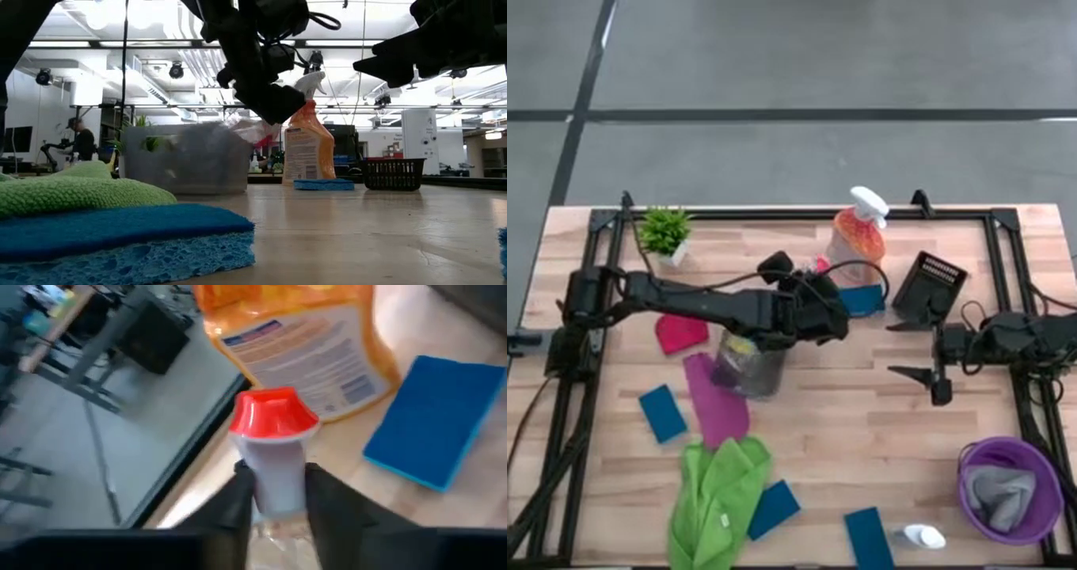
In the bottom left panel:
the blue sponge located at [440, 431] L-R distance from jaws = Right by 0.128 m
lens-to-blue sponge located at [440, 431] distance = 0.192 m
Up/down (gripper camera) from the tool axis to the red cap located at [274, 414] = Up
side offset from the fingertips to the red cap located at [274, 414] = Left by 0.004 m
